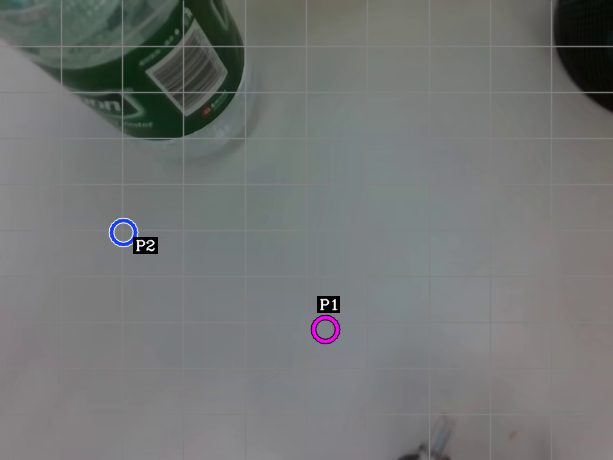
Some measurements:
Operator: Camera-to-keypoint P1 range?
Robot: Around 212 millimetres
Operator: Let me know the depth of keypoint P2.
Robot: Around 233 millimetres
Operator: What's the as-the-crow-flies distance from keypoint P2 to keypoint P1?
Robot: Around 90 millimetres
